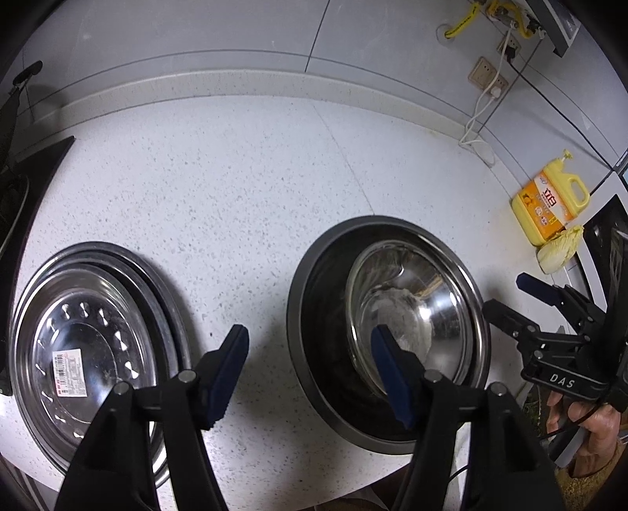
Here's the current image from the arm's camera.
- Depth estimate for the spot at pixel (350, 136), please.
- 35.4 cm
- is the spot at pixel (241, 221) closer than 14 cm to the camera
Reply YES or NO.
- NO
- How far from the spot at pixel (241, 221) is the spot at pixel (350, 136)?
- 25.2 cm
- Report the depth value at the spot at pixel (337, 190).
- 27.6 cm
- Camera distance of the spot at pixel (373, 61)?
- 34.6 cm
